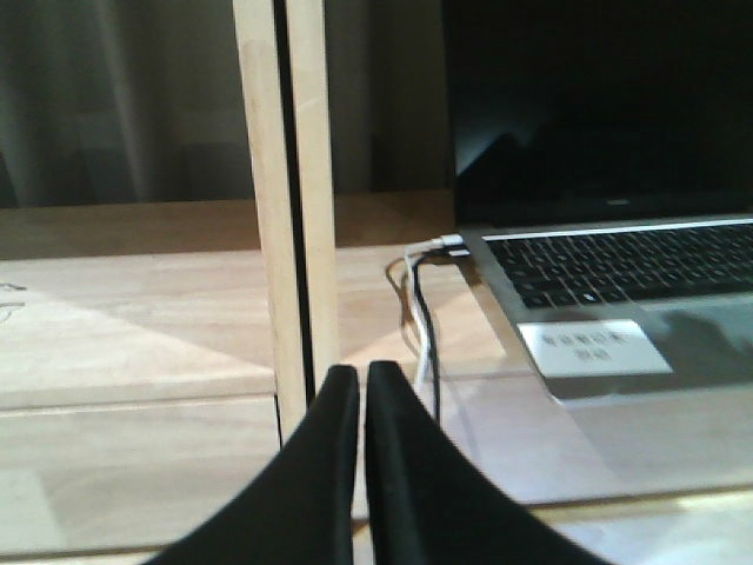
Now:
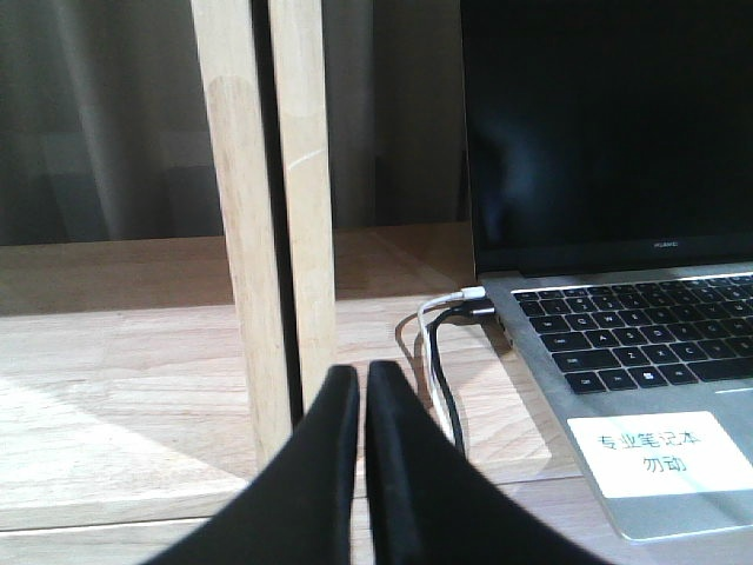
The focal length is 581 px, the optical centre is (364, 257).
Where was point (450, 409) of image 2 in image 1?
[427, 322]
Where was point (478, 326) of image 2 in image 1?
[454, 266]
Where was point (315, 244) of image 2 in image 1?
[319, 171]
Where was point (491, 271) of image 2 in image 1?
[467, 223]
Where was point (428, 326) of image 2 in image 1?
[413, 266]
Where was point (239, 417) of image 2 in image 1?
[257, 327]
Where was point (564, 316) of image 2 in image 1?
[525, 256]
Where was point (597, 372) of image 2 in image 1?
[547, 295]
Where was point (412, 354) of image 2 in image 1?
[399, 286]
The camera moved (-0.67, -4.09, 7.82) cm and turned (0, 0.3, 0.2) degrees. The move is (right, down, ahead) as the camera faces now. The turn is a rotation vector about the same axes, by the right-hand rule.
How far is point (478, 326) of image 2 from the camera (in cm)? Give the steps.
Same point in image 1: (454, 266)
Lens distortion: small
Without the rotation = (454, 266) rotated by (0, -0.3, -0.2) degrees = (451, 266)
Parallax in y = 266 - 326 = -60 px
Pixels from centre = 266 - 257 = 9 px
Depth = (focal length * move down - pixels from centre * move ahead) / parallax = (581 * (-4.09) - 9 * 7.82) / (-60) = (-2376.29 - 70.38) / (-60) = -2446.67 / (-60) = 40.8 cm
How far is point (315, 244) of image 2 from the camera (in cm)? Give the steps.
Same point in image 1: (319, 171)
Lens distortion: small
Without the rotation = (319, 171) rotated by (0, -0.3, -0.2) degrees = (316, 171)
Parallax in y = 171 - 244 = -73 px
Pixels from centre = 171 - 257 = -86 px
Depth = (focal length * move down - pixels from centre * move ahead) / parallax = (581 * (-4.09) - (-86) * 7.82) / (-73) = (-2376.29 - (-672.52)) / (-73) = -1703.77 / (-73) = 23.3 cm
